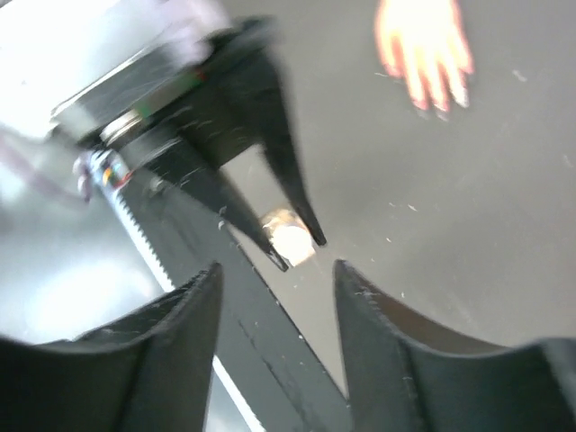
Is point (186, 165) less than 0.09 metres away from where the picture was taken?
=> no
What depth would a depth sensor at the camera report for point (193, 395)?
=> 0.096 metres
Check which of point (3, 241) and point (483, 314) is farther from the camera.
=> point (3, 241)
Compute the depth of point (282, 347) in camera coordinates.
=> 0.459 metres
